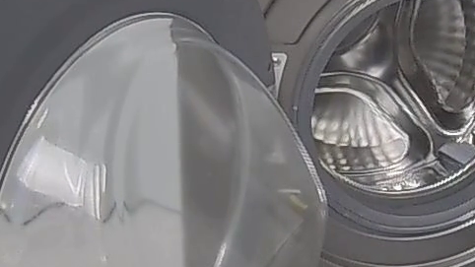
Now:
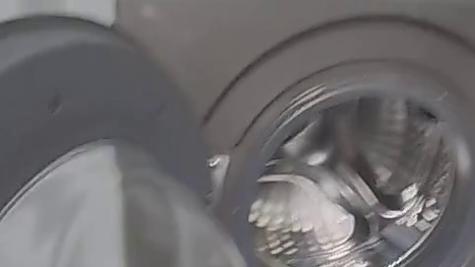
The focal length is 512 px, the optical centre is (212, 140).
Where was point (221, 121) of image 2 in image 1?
[279, 17]
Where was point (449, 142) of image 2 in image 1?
out of view
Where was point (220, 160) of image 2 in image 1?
[279, 56]
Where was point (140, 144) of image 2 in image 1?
[199, 21]
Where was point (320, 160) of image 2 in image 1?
[378, 73]
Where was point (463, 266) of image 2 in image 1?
out of view
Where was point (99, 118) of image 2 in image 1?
out of view
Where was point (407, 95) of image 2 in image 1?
out of view
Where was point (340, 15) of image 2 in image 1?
out of view
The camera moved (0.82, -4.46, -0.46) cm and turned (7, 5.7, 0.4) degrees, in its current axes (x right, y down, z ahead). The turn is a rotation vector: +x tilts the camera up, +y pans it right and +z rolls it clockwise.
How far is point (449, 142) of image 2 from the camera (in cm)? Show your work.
In image 1: out of view, so can't triangulate
Depth by eye: about 59.6 cm
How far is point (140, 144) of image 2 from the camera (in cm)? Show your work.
In image 1: (199, 21)
Lens distortion: small
Corrected for the turn = (199, 21) rotated by (-7, -5.7, -0.4) degrees = (148, 85)
Disparity in y = 85 - 144 = -59 px
Pixels from centre = 85 - 140 = -55 px
Depth = (focal length * move down - pixels from centre * move ahead) / disparity = (512 * (-4.46) - (-55) * (-0.46)) / (-59) = (-2283.52 - 25.3) / (-59) = -2308.82 / (-59) = 39.1 cm
